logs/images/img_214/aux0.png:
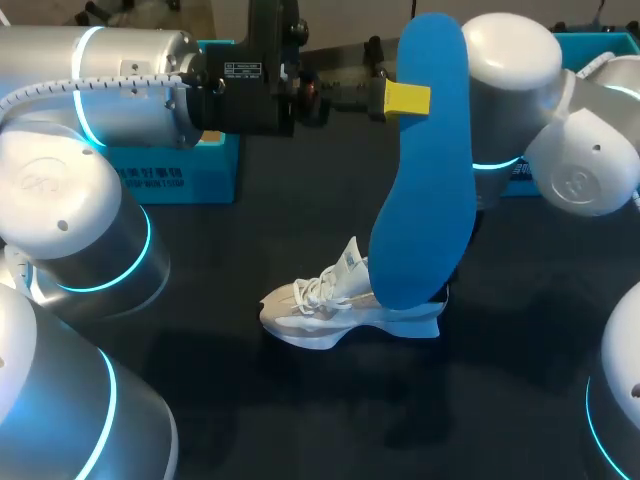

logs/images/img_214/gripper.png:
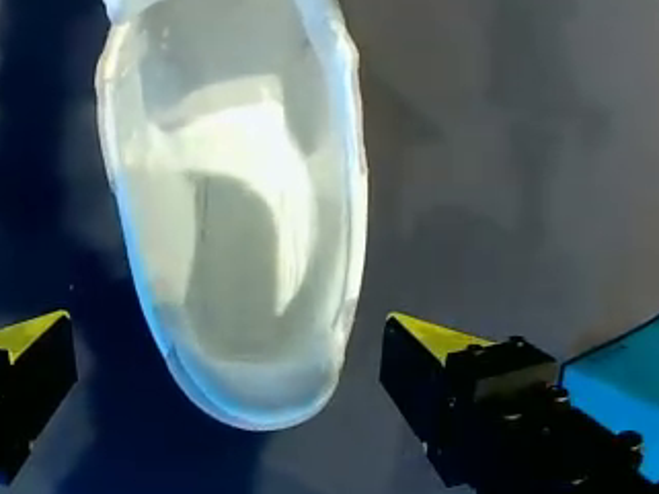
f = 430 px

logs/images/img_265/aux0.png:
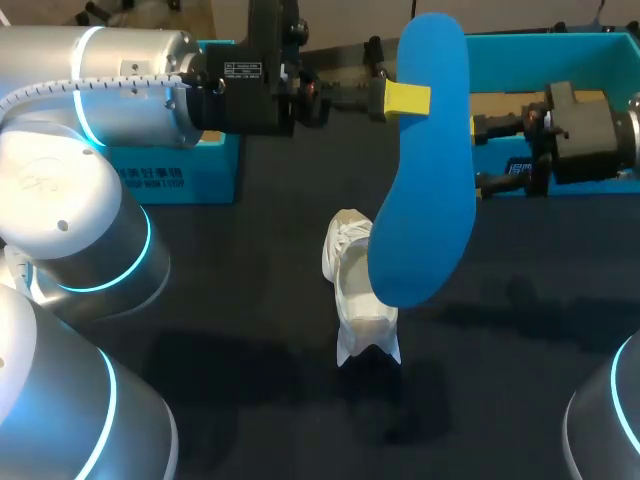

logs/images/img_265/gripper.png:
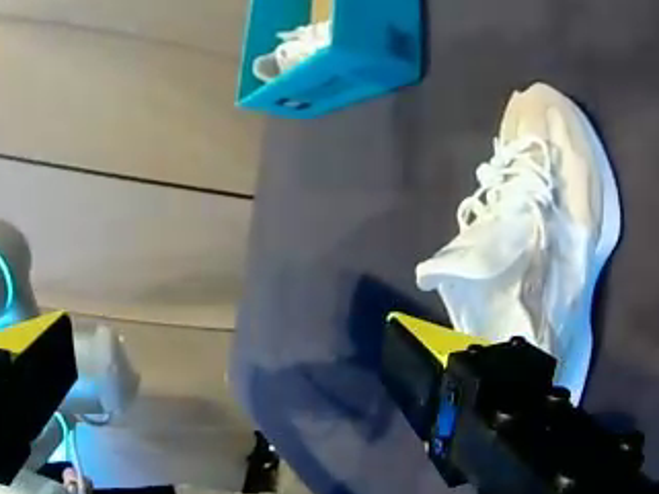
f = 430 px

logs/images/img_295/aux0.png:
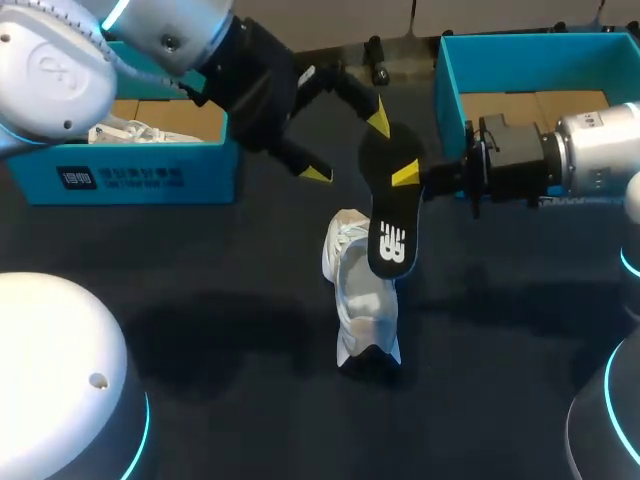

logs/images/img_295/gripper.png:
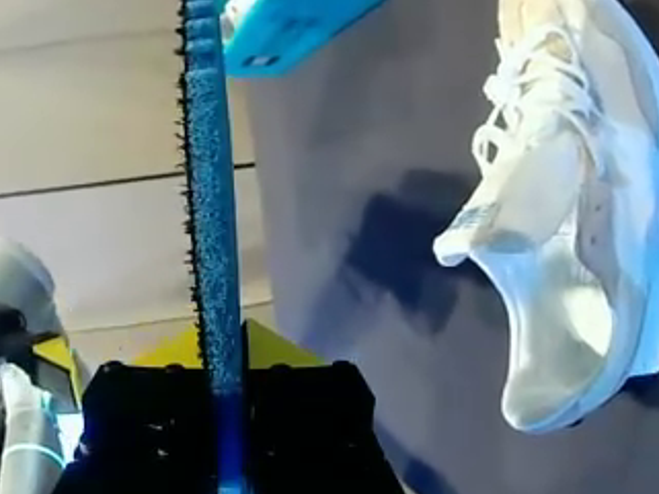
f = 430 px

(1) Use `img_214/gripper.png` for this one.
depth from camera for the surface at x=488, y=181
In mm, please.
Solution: 264 millimeters
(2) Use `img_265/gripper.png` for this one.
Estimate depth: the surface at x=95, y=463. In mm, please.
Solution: 1780 millimeters
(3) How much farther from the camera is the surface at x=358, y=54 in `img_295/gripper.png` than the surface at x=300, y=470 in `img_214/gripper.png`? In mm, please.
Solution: 243 millimeters
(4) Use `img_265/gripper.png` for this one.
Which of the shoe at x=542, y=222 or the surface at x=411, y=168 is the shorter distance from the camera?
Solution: the shoe at x=542, y=222
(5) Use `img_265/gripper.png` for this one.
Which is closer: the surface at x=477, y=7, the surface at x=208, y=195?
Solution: the surface at x=477, y=7
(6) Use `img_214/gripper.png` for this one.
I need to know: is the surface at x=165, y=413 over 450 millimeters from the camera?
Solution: no
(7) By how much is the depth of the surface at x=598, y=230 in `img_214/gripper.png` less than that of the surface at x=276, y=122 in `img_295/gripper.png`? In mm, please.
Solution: 489 millimeters
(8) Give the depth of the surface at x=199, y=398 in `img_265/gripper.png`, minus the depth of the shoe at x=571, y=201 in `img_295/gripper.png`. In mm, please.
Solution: 1953 millimeters
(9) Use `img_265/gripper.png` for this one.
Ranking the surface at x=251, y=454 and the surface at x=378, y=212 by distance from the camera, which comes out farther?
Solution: the surface at x=251, y=454
